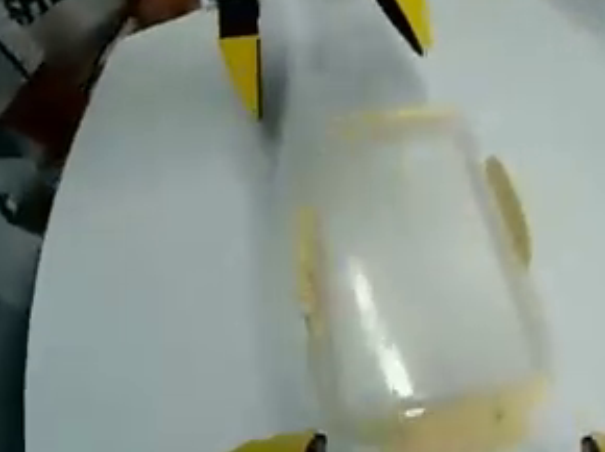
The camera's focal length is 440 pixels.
**Estimate how far from the lens the spot at x=205, y=361 is. Roughly is fine.**
~21 centimetres.

**Report the depth value at the spot at x=272, y=288. Roughly is fine.**
~23 centimetres.

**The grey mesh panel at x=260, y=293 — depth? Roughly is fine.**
I don't see any grey mesh panel in this image.

